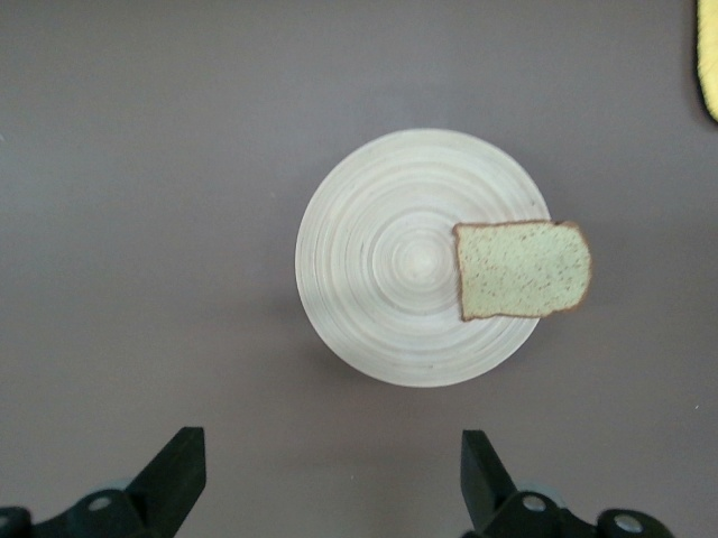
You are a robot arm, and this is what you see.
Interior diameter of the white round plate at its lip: 27.6 cm
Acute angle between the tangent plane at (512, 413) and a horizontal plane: 0°
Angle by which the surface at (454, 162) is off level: 20°
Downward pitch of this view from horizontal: 81°
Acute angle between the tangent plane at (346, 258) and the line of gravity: 77°
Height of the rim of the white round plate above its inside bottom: 2.8 cm
